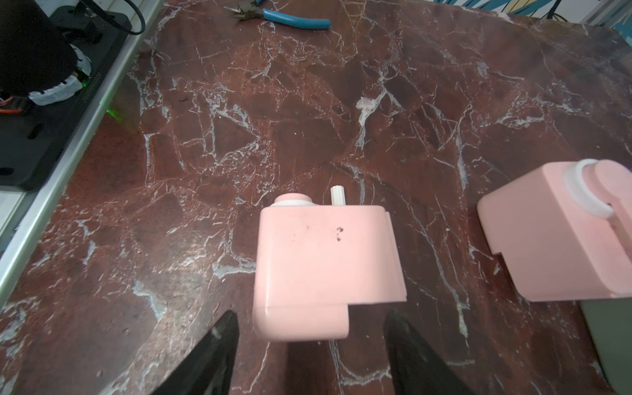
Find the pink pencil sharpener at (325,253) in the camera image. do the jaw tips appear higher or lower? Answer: Lower.
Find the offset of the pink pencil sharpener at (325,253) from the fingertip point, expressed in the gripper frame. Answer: Right by 0.7 centimeters, up by 1.1 centimeters and forward by 2.8 centimeters.
